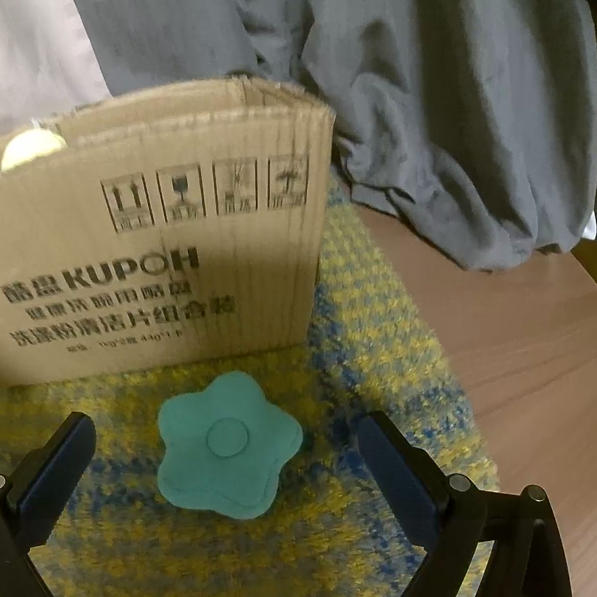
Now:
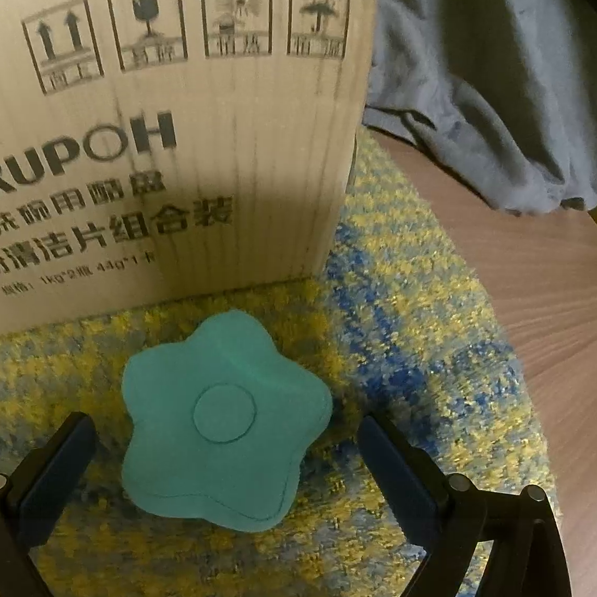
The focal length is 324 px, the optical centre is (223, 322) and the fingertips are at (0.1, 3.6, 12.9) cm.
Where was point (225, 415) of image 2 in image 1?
[228, 439]
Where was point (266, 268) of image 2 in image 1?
[260, 340]
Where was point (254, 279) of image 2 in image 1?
[253, 347]
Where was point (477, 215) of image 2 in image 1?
[449, 276]
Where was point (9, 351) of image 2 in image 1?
[63, 393]
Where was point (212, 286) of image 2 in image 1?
[222, 352]
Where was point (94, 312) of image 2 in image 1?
[134, 368]
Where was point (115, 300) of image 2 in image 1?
[152, 360]
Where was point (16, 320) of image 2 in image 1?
[73, 371]
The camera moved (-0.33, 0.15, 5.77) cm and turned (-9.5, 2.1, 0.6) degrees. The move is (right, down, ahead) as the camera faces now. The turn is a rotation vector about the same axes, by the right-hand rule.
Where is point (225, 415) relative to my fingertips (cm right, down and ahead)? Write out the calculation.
Same point in image 1: (228, 439)
Lens distortion: too large to triangulate
Depth ~ 10.2 cm
Right of the camera = (x - centre x) * depth / focal length = (225 - 223) * 10.2 / 324 = 0.1 cm
Down from the camera = (y - centre y) * depth / focal length = (415 - 322) * 10.2 / 324 = 2.9 cm
Offset = (right, down, depth) - fingertips = (0.1, 2.9, 10.2) - (0.1, 3.6, 12.9) = (0.0, -0.7, -2.7) cm
Between the fingers? maybe
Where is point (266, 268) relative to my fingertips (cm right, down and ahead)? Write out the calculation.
Same point in image 1: (260, 340)
Lens distortion: small
Corrected for the turn = (260, 340) rotated by (9.5, -2.1, -0.6) degrees = (248, 286)
Shift in x = 248 - 266 = -18 px
Pixels from centre = 248 - 223 = 25 px
Depth = (focal length * move right - pixels from centre * move ahead) / shift = (324 * (-0.33) - 25 * 5.77) / (-18) = (-106.92 - 144.25) / (-18) = -251.17 / (-18) = 14.0 cm
Right of the camera = (x - centre x) * depth / focal length = (266 - 223) * 14.0 / 324 = 1.9 cm
Down from the camera = (y - centre y) * depth / focal length = (268 - 322) * 14.0 / 324 = -2.3 cm
Offset = (right, down, depth) - fingertips = (1.9, -2.3, 14.0) - (0.1, 3.6, 12.9) = (1.8, -5.9, 1.1) cm
Between the fingers? no
